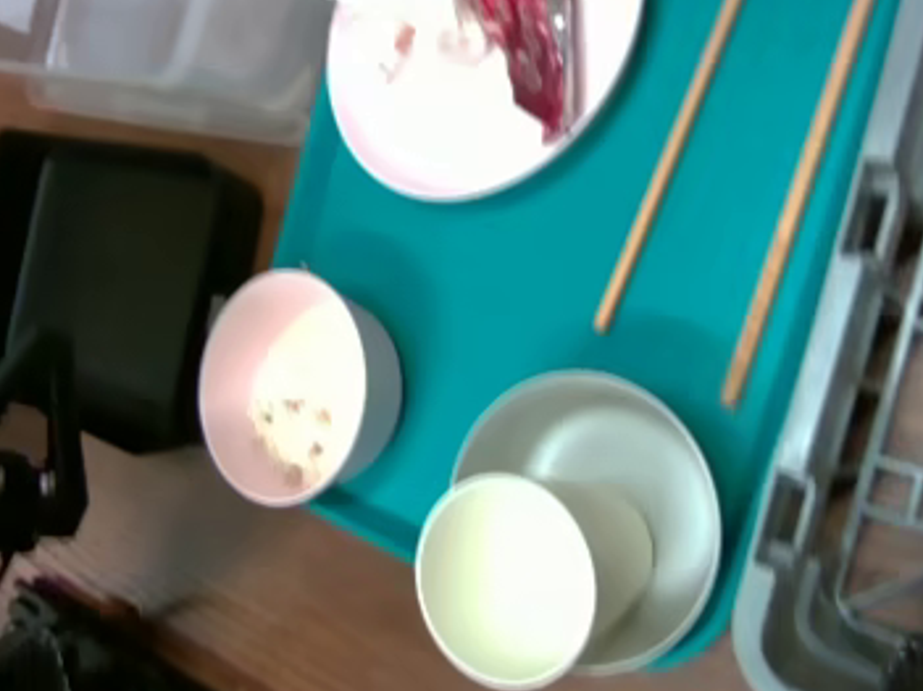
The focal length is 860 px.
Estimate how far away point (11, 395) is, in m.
0.326
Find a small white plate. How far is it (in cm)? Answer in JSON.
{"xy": [574, 429], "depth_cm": 38.2}
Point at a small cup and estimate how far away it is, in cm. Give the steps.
Pixel: (535, 560)
Opposite edges: (449, 491), (595, 638)
Span in the image = sqrt((595 - 449)**2 + (638 - 491)**2) = 207 px
Actual span ~ 7.6 cm
Distance from the camera = focal length * actual span / span in the image = 860 * 7.6 / 207 = 31.6 cm
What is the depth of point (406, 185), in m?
0.444
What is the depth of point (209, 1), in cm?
41.7
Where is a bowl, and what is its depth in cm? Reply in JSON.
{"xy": [301, 371], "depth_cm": 47.5}
